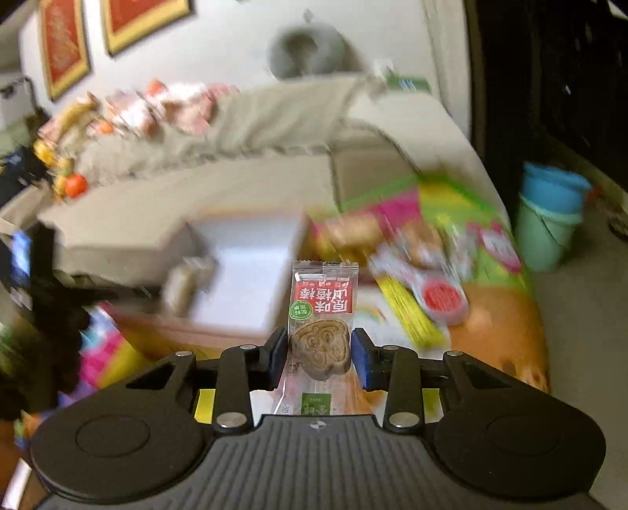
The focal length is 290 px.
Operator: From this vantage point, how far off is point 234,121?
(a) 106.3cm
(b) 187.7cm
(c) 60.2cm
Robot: a
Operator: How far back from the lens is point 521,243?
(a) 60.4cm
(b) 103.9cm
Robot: b
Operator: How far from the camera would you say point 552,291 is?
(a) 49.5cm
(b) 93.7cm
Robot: b
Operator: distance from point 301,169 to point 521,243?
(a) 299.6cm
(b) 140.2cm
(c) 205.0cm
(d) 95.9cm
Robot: d
